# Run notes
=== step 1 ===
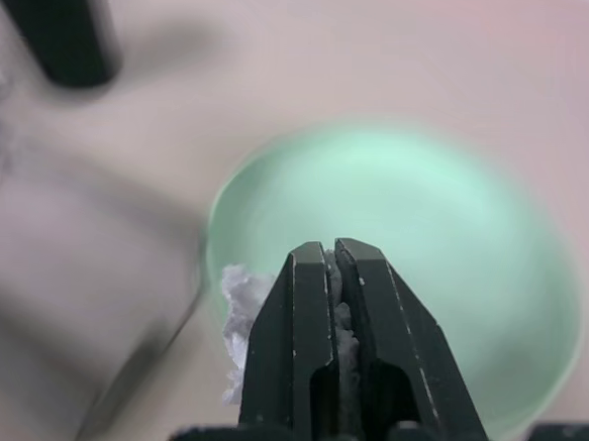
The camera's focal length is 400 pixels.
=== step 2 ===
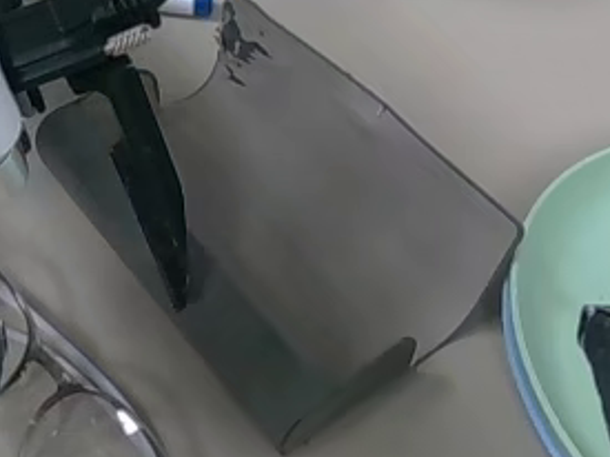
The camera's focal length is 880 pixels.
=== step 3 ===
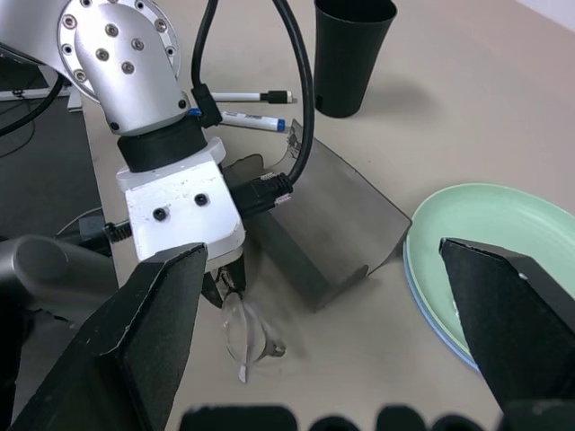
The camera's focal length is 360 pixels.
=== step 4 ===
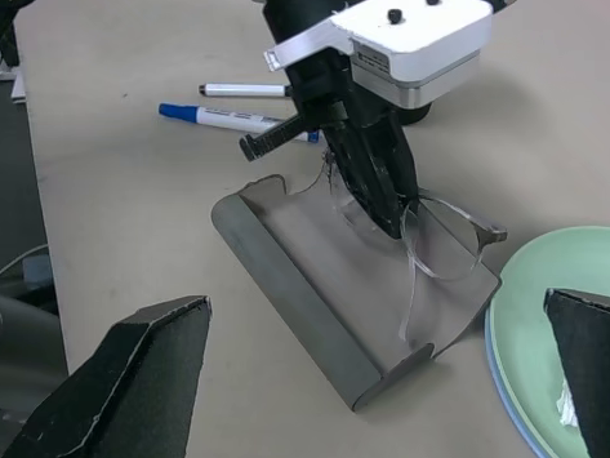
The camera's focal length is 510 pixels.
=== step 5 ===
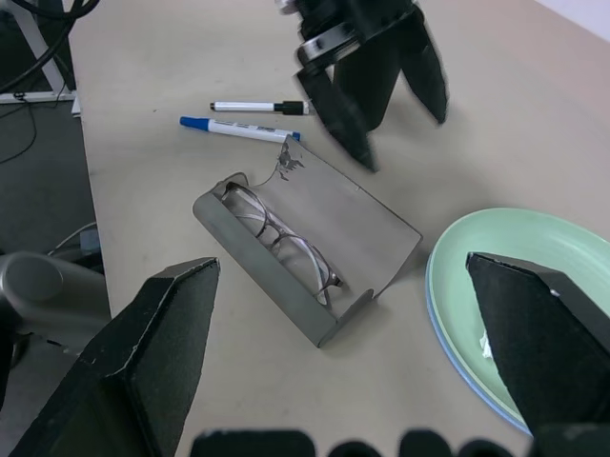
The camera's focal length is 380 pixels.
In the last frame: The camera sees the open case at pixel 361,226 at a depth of 12.5 inches.
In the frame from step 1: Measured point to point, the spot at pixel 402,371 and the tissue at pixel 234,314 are 1.8 inches apart.
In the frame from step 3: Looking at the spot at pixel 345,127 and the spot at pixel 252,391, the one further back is the spot at pixel 345,127.
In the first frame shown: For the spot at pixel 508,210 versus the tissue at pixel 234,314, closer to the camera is the tissue at pixel 234,314.
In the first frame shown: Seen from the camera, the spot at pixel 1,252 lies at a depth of 8.6 inches.
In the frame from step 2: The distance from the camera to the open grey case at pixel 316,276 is 12.1 inches.
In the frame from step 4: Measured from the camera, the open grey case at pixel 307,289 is 11.1 inches away.
